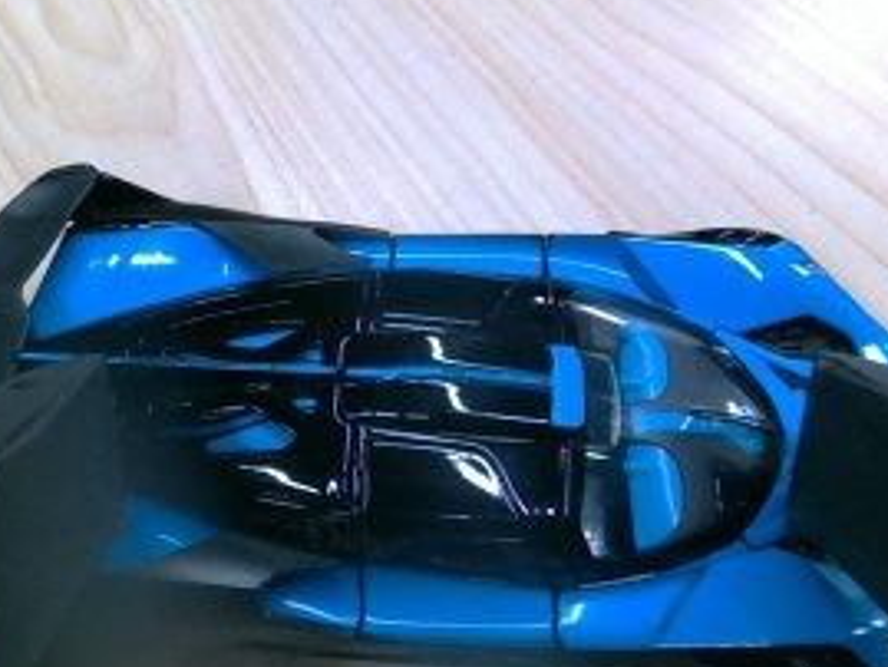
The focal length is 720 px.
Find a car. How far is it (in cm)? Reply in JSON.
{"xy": [483, 417], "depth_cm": 9.1}
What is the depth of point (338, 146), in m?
0.16
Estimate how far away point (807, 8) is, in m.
0.17
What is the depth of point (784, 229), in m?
0.14
